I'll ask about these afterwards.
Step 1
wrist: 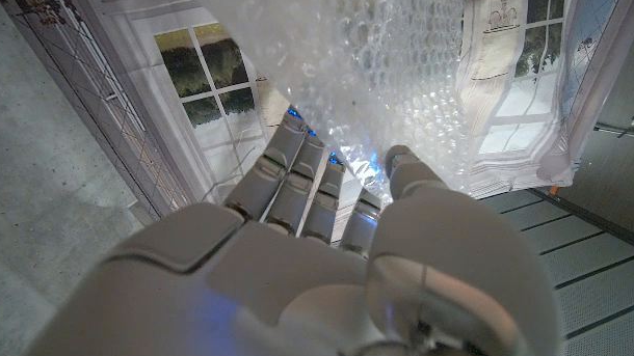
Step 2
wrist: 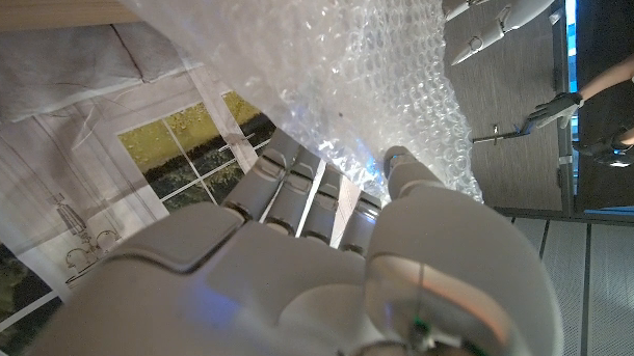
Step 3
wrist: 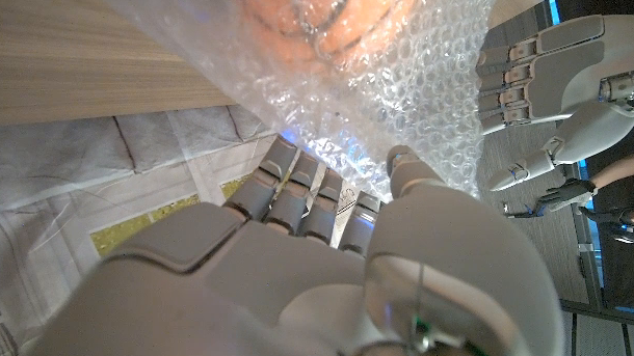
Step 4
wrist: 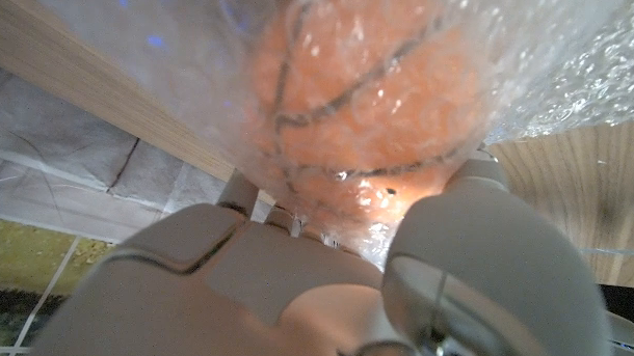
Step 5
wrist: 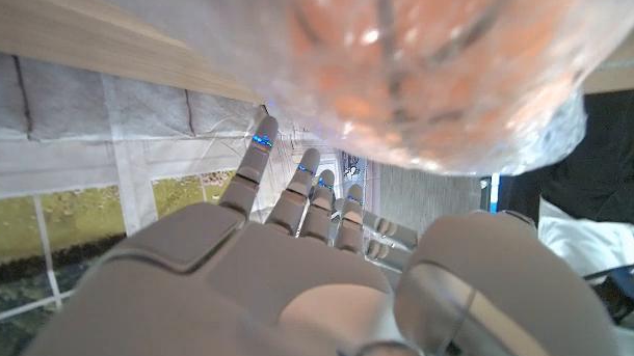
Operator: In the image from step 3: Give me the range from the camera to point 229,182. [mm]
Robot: 460 millimetres
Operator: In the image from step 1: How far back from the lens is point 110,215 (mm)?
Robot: 688 millimetres
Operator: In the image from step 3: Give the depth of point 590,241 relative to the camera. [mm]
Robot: 1359 millimetres
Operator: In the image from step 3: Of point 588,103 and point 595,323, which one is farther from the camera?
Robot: Point 595,323
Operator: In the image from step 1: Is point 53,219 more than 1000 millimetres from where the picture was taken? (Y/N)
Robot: N
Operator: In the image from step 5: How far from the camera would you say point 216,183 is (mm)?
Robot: 438 millimetres
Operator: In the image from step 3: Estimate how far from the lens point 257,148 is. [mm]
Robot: 502 millimetres
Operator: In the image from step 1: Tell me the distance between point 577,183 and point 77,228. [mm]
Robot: 2840 millimetres
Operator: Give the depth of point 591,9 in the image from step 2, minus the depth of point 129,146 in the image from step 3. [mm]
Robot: 796 millimetres
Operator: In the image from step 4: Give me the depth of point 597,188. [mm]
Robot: 209 millimetres
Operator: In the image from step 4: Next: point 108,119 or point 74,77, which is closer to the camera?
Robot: Point 74,77
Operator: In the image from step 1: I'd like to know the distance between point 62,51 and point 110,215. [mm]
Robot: 409 millimetres
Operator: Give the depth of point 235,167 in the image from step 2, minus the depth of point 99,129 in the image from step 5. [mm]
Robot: 156 millimetres
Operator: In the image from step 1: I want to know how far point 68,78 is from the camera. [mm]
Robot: 488 millimetres
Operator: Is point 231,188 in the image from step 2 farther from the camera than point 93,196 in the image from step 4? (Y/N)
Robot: Y
